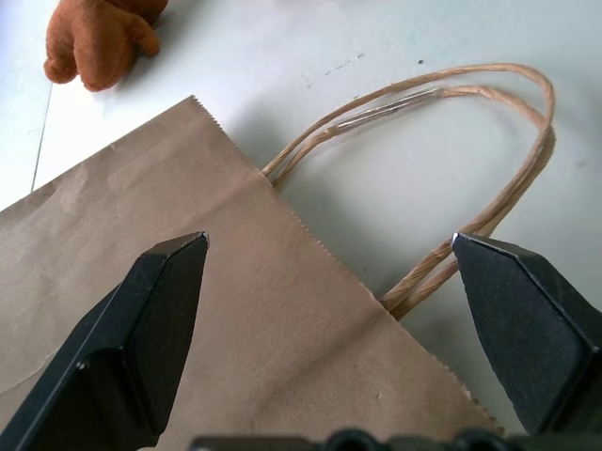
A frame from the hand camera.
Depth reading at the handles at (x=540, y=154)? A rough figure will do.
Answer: 11 centimetres
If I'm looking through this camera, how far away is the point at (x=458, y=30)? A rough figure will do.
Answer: 17 centimetres
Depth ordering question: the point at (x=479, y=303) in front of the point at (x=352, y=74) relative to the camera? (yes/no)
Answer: yes
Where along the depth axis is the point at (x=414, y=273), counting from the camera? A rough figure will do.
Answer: 12 centimetres
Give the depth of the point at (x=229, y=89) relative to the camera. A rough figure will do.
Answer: 22 centimetres
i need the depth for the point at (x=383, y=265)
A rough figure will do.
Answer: 13 centimetres
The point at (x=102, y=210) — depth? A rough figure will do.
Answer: 18 centimetres
